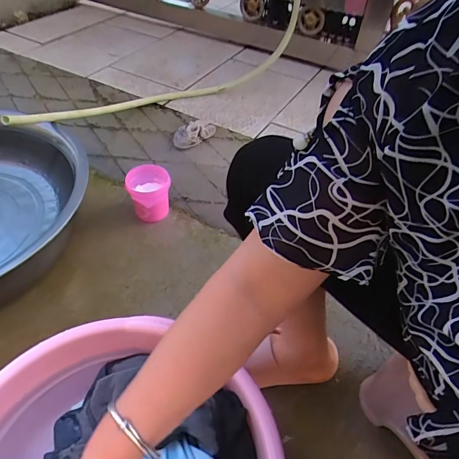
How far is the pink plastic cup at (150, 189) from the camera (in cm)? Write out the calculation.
Opposite edges: (147, 164), (147, 222)
True size ≈ 13.6 cm
Apparent size = 222 - 164 = 58 px
Focal length ≈ 380 px
Depth = focal length · true size / apparent size = 380 · 13.6 / 58 = 89.1 cm
